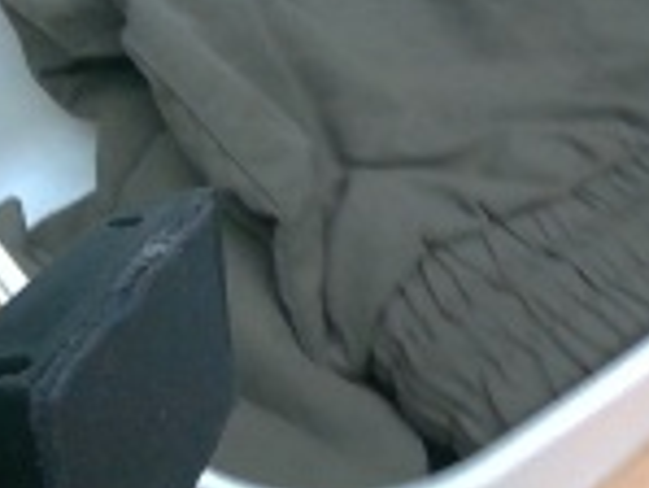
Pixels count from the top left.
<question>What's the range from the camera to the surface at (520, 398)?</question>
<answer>192 mm.</answer>
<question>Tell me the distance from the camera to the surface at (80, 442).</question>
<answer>72 mm.</answer>
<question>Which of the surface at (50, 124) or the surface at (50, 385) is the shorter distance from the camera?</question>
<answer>The surface at (50, 385).</answer>
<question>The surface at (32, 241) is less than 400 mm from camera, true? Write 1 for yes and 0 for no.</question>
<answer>1</answer>
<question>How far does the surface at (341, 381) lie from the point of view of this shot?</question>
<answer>204 mm.</answer>
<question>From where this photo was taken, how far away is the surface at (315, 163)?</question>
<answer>207 mm.</answer>
